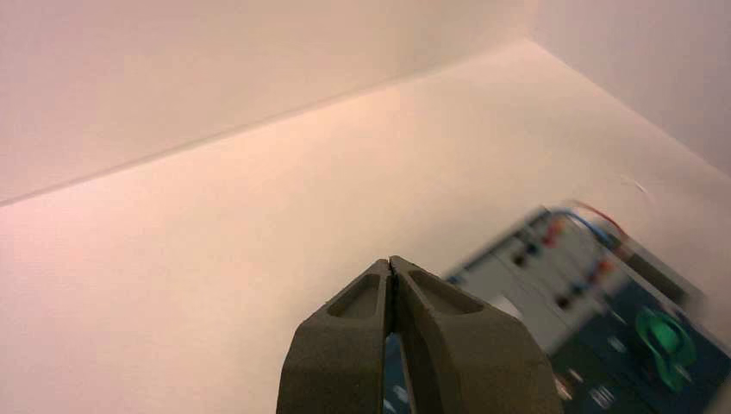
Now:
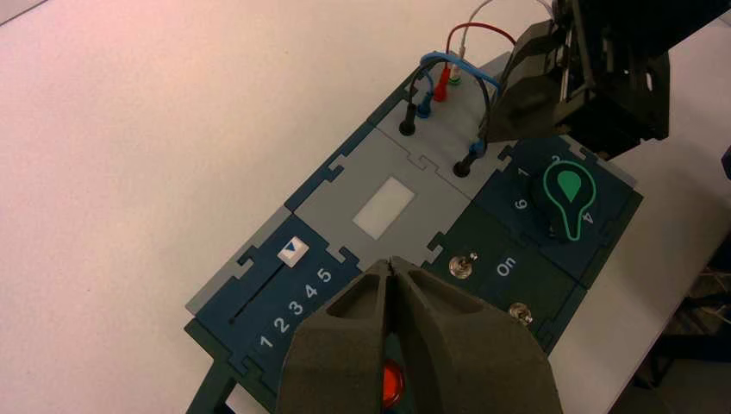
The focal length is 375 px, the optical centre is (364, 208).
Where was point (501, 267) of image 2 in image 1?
[598, 396]
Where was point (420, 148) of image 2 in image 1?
[529, 278]
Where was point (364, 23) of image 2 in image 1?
[480, 176]
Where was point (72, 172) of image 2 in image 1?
[244, 238]
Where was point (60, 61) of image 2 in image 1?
[256, 161]
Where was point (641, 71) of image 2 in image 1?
moved
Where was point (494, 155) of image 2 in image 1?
[593, 299]
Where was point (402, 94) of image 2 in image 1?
[517, 234]
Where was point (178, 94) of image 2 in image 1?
[331, 199]
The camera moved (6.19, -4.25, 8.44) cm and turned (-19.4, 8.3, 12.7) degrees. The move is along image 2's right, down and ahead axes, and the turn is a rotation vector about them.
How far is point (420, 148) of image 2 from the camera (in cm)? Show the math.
In image 1: (529, 278)
Lens distortion: small
With the camera's turn undone = (529, 278) rotated by (19.4, -8.3, -12.7) degrees = (466, 120)
Disparity in x = 466 - 420 = 46 px
Pixels from centre = 466 - 364 = 102 px
Depth = (focal length × move right - pixels from centre × move ahead) / disparity = (375 × 6.19 - 102 × 8.44) / 46 = (2321.25 - 860.88) / 46 = 1460.37 / 46 = 31.7 cm
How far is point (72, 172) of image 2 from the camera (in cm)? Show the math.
In image 1: (244, 238)
Lens distortion: small
With the camera's turn undone = (244, 238) rotated by (19.4, -8.3, -12.7) degrees = (174, 142)
Disparity in x = 174 - 72 = 102 px
Pixels from centre = 174 - 364 = -190 px
Depth = (focal length × move right - pixels from centre × move ahead) / disparity = (375 × 6.19 - (-190) × 8.44) / 102 = (2321.25 - (-1603.6)) / 102 = 3924.85 / 102 = 38.5 cm
